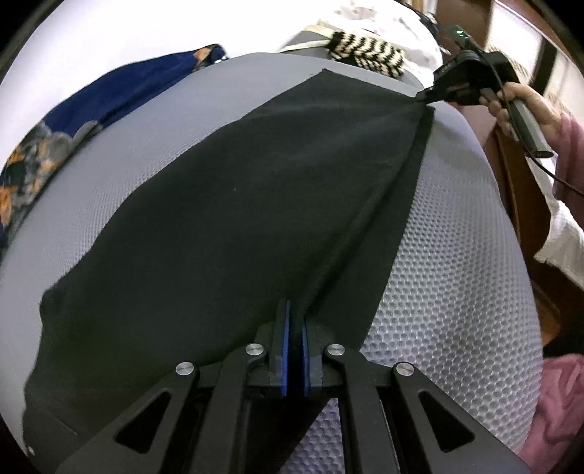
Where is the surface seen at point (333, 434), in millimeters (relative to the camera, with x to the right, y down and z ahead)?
(23, 102, 90)

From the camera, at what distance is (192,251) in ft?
0.47

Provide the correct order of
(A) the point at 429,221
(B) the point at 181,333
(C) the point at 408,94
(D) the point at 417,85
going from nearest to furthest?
(B) the point at 181,333 < (A) the point at 429,221 < (C) the point at 408,94 < (D) the point at 417,85

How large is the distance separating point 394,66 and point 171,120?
0.62 metres

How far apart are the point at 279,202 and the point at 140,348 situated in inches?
5.49

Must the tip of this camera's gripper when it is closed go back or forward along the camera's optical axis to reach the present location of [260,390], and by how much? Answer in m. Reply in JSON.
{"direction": "back", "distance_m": 0.068}

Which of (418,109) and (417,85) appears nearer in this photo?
(418,109)

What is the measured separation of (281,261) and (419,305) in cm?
9.0

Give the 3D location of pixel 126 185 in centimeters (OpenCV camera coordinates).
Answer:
(-18.9, -7.1, 20.0)

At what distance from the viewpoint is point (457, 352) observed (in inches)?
3.94

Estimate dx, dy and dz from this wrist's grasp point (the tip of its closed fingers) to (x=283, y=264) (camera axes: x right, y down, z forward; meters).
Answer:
(-0.004, -0.025, 0.003)

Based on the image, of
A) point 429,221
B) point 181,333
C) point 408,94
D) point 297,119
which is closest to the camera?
point 181,333

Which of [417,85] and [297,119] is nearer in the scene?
[297,119]

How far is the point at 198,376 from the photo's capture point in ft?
0.21

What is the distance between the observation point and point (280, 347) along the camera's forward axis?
79 mm

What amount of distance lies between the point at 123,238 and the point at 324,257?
16.4 centimetres

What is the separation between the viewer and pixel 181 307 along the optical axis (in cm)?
12.5

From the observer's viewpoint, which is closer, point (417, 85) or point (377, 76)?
point (377, 76)

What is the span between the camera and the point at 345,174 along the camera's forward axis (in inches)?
6.61

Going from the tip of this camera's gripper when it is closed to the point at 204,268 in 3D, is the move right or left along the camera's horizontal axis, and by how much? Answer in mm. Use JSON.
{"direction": "left", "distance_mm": 55}

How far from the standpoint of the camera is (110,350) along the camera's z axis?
0.354 ft

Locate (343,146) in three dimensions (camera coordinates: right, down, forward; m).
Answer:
(0.048, -0.092, 0.186)

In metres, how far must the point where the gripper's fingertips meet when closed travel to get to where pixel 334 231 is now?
0.05

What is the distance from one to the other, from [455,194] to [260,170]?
0.577 feet

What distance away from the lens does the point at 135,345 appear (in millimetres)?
112

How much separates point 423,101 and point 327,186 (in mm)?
260

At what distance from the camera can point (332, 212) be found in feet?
0.49
